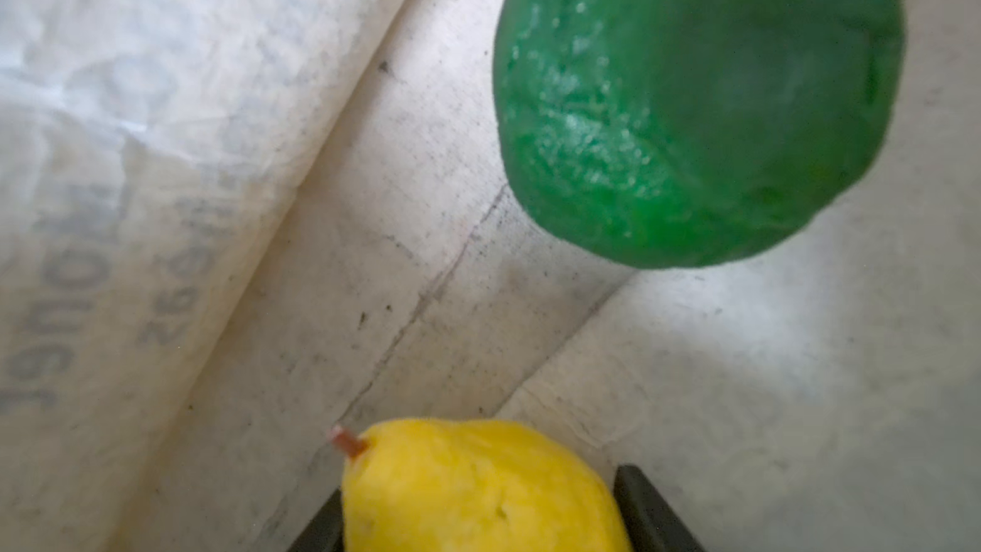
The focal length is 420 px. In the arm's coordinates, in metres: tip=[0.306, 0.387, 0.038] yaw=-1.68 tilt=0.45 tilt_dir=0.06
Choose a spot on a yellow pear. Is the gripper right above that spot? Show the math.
Yellow pear: at (466, 549)
Spot straight below the gripper: (491, 490)
Error right in the picture ≈ -0.001 m
Error up in the picture ≈ 0.010 m (measured parallel to the ground, though from here the point appears below the landing spot)
Picture right, in the arm's axes = (cos(yaw), sin(yaw)) = (cos(-1.68), sin(-1.68)) = (-0.109, -0.994)
Picture up, in the arm's axes = (-sin(yaw), cos(yaw)) = (0.994, -0.109)
Move = error right · picture right + error up · picture up = -0.001 · (-0.109, -0.994) + 0.010 · (0.994, -0.109) = (0.010, 0.000) m
Goal = tip + move = (0.306, 0.387) + (0.010, 0.000) = (0.316, 0.387) m
Distance to move = √(0.010² + 0.000²) = 0.010 m
Lined up (within 0.02 m)? 0.010 < 0.02, so yes
